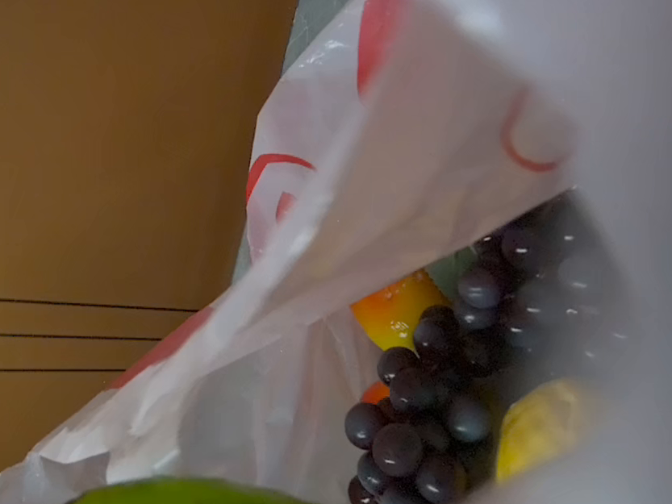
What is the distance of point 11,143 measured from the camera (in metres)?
0.44

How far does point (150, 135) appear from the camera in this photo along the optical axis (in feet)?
1.67

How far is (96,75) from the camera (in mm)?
464

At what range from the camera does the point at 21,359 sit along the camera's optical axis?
0.50m

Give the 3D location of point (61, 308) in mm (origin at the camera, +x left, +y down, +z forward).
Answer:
(280, 53, 507)

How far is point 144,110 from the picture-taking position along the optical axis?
49.8 centimetres

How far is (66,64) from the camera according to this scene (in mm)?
447

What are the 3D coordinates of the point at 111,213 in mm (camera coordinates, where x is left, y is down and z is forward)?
(223, -36, 509)

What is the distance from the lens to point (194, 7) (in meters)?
0.50

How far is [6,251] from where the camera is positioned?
45.9 centimetres

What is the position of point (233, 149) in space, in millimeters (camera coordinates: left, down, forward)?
(110, -98, 563)

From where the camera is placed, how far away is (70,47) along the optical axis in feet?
1.46
